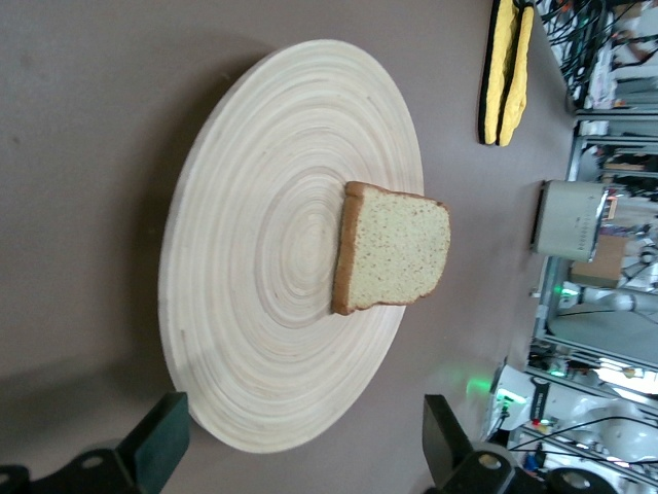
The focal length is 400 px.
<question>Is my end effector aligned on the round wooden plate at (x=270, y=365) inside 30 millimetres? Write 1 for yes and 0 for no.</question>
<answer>0</answer>
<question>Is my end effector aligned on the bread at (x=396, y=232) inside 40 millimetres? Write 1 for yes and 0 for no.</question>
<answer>0</answer>
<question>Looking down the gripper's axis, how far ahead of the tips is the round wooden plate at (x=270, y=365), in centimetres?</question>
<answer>Approximately 12.9 centimetres</answer>
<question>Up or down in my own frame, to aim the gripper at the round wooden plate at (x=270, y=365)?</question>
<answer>Down</answer>
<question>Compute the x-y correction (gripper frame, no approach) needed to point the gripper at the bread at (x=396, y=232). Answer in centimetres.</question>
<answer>Right by 6.9 centimetres, up by 6.2 centimetres</answer>
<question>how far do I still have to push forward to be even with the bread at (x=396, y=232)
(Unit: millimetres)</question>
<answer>Approximately 213 millimetres</answer>
